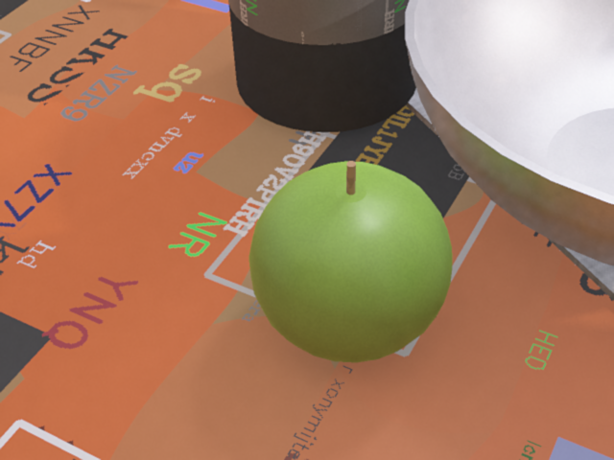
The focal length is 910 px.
Could you figure out which of the point at (466, 80) and the point at (412, 298) is farther away?
the point at (466, 80)
closer to camera: the point at (238, 61) or the point at (298, 186)?
the point at (298, 186)
Along the viewing direction, how far away is the point at (97, 360)?
28.2 centimeters
Is the point at (318, 302) more distant from the camera than 9.9 centimeters?
yes
